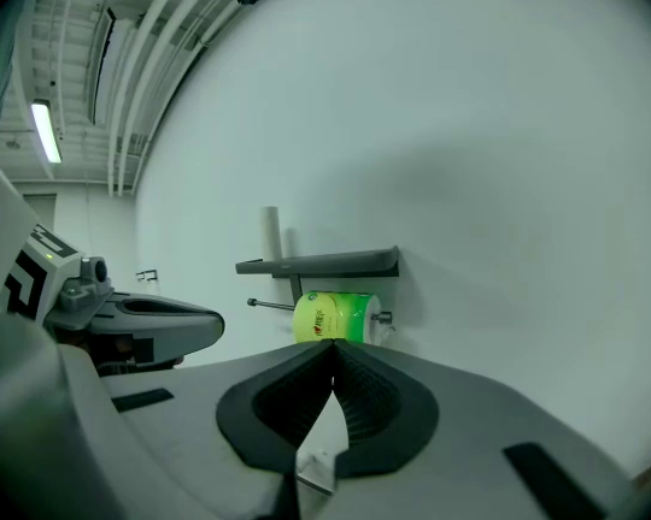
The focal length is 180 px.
Give a pixel on the green toilet roll, and its distance along the optical axis in inches. (Use none if it's out of view.)
(335, 319), 8.6in
